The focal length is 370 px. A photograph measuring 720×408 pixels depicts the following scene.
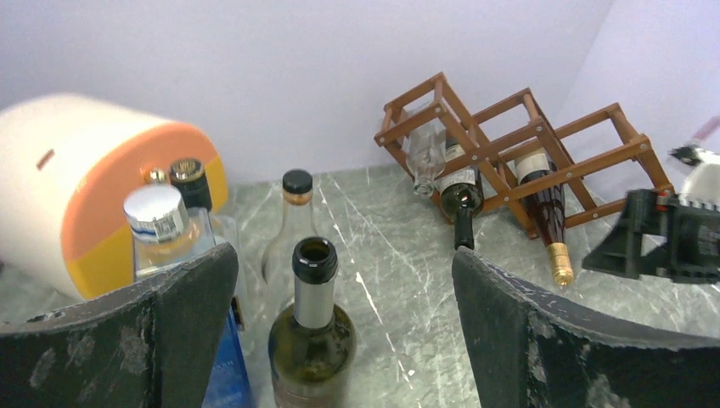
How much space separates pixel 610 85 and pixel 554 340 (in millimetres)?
955

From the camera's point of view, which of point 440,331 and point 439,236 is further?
point 439,236

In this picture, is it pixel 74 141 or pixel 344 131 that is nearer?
pixel 74 141

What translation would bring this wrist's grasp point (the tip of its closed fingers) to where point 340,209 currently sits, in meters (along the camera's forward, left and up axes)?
(0.555, 0.030, 0.012)

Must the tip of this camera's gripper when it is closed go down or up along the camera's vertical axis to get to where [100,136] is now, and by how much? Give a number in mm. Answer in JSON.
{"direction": "up", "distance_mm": 90}

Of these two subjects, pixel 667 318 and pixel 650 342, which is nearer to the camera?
pixel 650 342

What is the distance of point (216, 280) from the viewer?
0.125m

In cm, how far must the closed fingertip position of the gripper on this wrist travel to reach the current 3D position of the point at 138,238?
15.3

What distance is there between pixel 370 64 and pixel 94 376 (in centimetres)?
67.9

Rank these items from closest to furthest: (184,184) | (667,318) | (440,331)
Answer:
(184,184)
(440,331)
(667,318)

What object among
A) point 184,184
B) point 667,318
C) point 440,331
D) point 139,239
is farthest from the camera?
point 667,318

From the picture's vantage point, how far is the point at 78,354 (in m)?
0.064

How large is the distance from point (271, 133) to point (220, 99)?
0.110m

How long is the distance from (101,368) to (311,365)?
9.06 inches

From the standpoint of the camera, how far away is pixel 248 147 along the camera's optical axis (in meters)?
0.695

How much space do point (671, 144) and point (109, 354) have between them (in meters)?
0.946

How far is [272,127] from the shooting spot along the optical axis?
27.10 inches

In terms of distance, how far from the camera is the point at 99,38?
513mm

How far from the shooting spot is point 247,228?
64.5cm

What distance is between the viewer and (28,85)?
0.518 meters

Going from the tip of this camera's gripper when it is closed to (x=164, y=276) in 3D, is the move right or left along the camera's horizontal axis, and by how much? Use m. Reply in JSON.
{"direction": "left", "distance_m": 0.048}

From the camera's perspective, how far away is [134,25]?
0.518 m

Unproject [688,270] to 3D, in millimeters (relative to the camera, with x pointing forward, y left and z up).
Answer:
(393, -357, -70)

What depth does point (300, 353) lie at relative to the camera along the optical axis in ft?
0.915

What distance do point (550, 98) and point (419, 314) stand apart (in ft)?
2.193

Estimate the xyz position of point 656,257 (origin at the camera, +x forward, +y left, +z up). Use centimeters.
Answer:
(40.5, -33.3, -5.8)

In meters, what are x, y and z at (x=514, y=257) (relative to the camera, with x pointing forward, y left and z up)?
(0.651, -0.276, -0.090)
